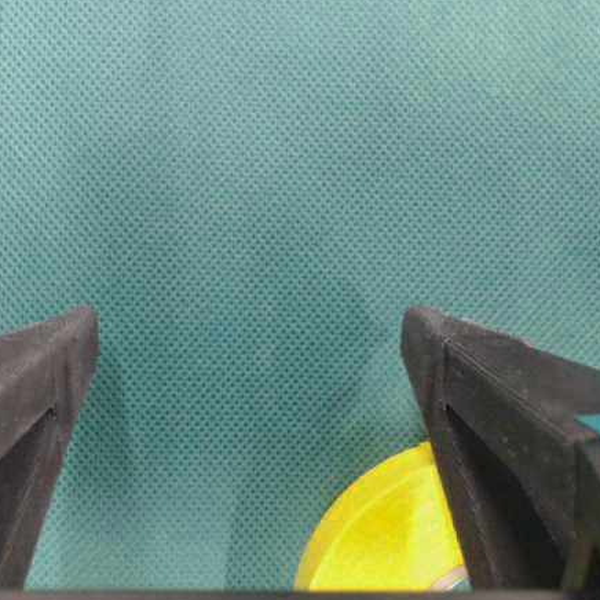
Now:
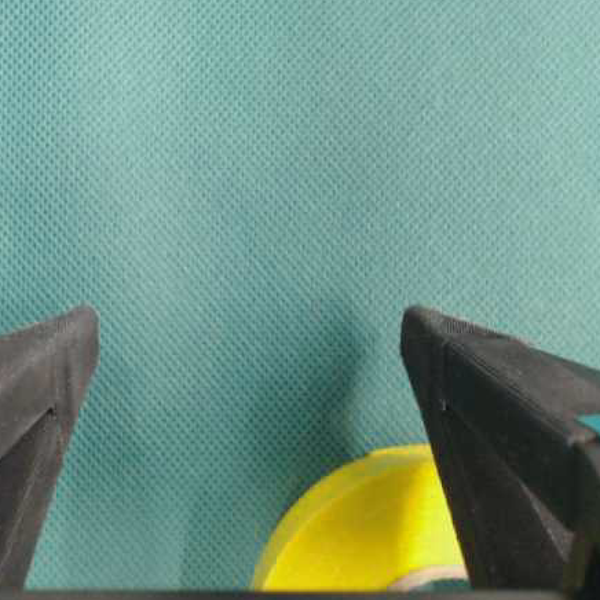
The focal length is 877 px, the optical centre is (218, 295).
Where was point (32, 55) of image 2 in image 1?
[86, 37]
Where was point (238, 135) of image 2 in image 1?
[293, 121]
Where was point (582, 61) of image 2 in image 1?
out of view
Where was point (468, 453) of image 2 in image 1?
on the gripper
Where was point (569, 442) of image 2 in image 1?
on the gripper
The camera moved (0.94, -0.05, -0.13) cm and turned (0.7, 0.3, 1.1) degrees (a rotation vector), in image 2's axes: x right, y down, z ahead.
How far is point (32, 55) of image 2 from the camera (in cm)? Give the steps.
Match in image 1: (86, 37)
Lens distortion: small
Corrected for the turn = (86, 37) rotated by (-0.7, -0.3, -1.1) degrees = (77, 51)
Shift in x = 77 − 32 = 45 px
Pixels from centre = 77 − 218 = -141 px
Depth = (focal length × move right − pixels from centre × move ahead) ÷ shift = (877 × 0.94 − (-141) × (-0.13)) ÷ 45 = (824.38 − 18.33) ÷ 45 = 806.05 ÷ 45 = 17.9 cm
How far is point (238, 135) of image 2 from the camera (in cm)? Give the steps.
Match in image 1: (293, 121)
Lens distortion: small
Corrected for the turn = (293, 121) rotated by (-0.7, -0.3, -1.1) degrees = (285, 131)
Shift in x = 285 − 238 = 47 px
Pixels from centre = 285 − 218 = 67 px
Depth = (focal length × move right − pixels from centre × move ahead) ÷ shift = (877 × 0.94 − 67 × (-0.13)) ÷ 47 = (824.38 − (-8.71)) ÷ 47 = 833.09 ÷ 47 = 17.7 cm
